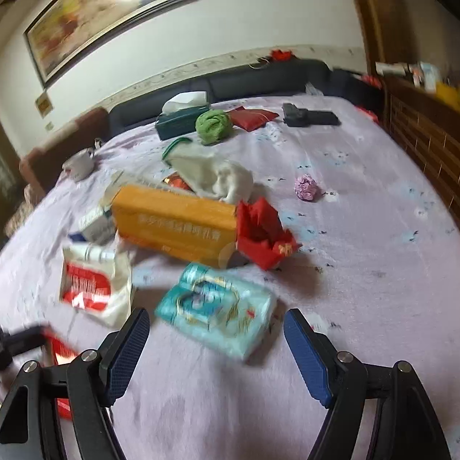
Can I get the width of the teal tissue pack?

Best guess: 5.3 cm.

